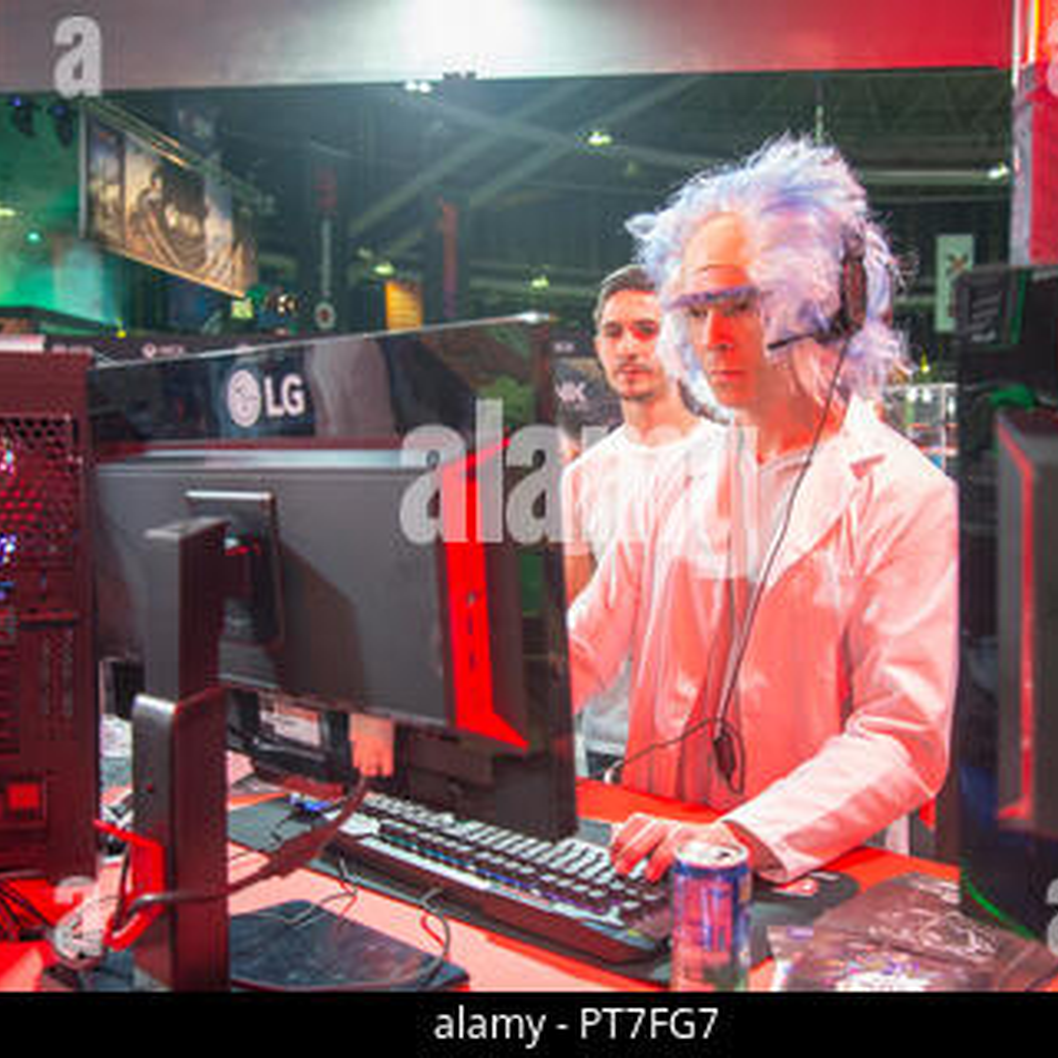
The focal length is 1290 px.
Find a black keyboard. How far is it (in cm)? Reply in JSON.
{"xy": [514, 877], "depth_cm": 122.1}
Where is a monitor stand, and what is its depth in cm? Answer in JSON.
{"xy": [203, 818], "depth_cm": 104.9}
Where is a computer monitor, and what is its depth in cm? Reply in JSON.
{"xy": [368, 553], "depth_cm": 105.8}
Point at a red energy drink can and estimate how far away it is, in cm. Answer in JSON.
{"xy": [712, 920], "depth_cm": 104.9}
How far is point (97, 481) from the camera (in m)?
1.297
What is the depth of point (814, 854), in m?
1.310
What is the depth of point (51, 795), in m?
1.333
